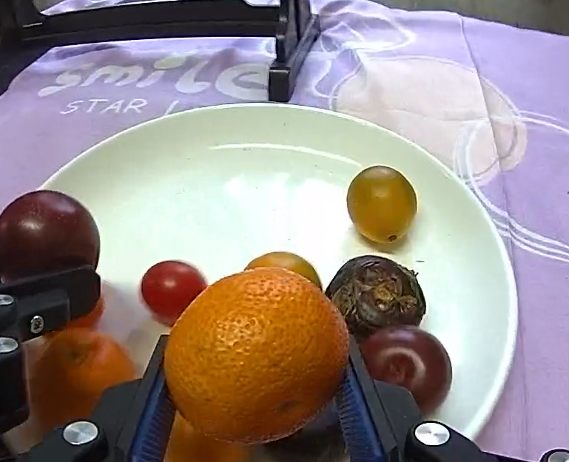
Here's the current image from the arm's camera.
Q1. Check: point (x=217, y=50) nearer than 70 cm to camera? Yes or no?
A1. yes

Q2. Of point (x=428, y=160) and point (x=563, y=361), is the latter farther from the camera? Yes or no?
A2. no

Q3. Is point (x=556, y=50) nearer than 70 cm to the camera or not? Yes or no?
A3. yes

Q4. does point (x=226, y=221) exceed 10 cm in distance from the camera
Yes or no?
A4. yes

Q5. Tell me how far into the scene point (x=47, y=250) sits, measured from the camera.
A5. 14.1 cm

